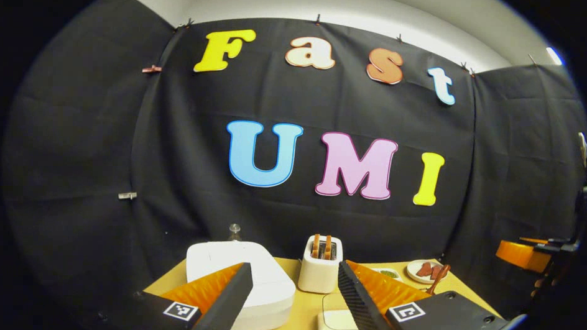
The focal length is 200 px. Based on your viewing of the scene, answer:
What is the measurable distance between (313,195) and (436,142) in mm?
670

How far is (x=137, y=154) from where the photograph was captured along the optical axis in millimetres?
768

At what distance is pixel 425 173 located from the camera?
78.3 cm

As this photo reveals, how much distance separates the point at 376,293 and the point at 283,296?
1.037ft

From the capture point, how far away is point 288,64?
2.786ft

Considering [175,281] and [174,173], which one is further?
[174,173]

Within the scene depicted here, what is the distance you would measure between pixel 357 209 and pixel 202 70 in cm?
106.7

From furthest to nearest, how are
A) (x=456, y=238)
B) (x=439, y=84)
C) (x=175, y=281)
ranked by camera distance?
(x=439, y=84), (x=456, y=238), (x=175, y=281)

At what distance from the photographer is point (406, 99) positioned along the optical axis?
80.2cm

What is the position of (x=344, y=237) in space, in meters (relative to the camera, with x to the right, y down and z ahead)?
(0.226, 0.357, 0.800)

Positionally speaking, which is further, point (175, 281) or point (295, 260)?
point (295, 260)

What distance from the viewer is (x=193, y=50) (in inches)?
32.90

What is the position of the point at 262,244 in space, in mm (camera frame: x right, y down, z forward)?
(-139, 403, 819)

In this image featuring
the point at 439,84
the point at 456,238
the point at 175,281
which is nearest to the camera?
the point at 175,281

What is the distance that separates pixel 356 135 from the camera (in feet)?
2.695

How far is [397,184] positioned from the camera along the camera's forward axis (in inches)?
31.38

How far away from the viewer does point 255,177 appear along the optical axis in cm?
83.0

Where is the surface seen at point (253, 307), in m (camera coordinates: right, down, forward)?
(-0.074, 0.294, 0.268)

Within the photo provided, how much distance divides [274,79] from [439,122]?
33.01 inches

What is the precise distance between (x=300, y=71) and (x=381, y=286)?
0.957 m

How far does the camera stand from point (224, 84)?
84.9 centimetres

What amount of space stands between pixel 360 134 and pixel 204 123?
27.87 inches

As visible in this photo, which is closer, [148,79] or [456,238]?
[456,238]
